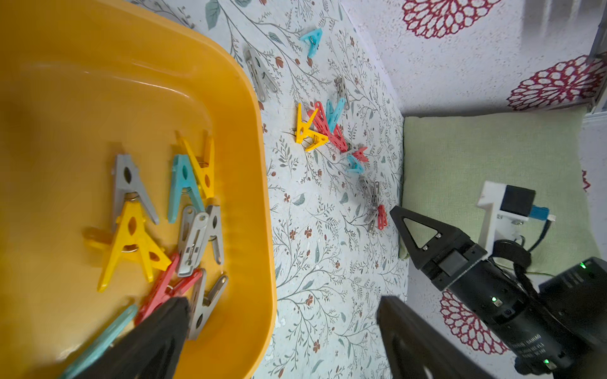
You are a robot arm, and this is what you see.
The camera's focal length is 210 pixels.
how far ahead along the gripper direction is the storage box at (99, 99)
3.7 in
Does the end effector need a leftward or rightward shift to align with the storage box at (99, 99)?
Left
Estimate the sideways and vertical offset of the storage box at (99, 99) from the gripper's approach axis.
5.1 in to the left; 2.9 in up
